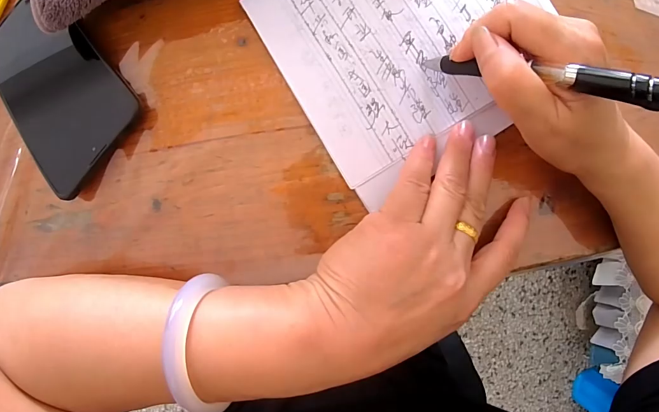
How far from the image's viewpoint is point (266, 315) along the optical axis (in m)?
0.16

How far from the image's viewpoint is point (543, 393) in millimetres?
964

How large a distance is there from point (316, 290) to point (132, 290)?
0.09 m

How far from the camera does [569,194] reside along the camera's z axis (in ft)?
0.74

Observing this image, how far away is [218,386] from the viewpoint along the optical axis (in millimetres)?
157

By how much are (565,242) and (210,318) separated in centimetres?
22.1

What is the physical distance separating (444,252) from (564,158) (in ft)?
0.26

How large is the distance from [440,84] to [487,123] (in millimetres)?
37

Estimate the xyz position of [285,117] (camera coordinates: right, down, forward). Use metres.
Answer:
(-0.025, -0.050, 0.216)

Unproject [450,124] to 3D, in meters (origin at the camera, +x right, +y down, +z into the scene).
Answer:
(0.071, -0.049, 0.219)

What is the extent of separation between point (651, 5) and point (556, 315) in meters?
0.96

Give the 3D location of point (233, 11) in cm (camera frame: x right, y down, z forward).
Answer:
(-6.1, -11.7, 21.1)

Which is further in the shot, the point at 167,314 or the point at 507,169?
the point at 507,169

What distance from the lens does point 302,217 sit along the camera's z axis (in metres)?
0.22

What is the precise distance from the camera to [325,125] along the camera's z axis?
0.21 metres

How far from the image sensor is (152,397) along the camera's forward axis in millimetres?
163

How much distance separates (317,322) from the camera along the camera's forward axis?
165 mm

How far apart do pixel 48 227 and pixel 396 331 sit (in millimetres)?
225

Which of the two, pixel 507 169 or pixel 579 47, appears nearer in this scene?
pixel 579 47

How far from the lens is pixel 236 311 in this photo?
16.4 centimetres
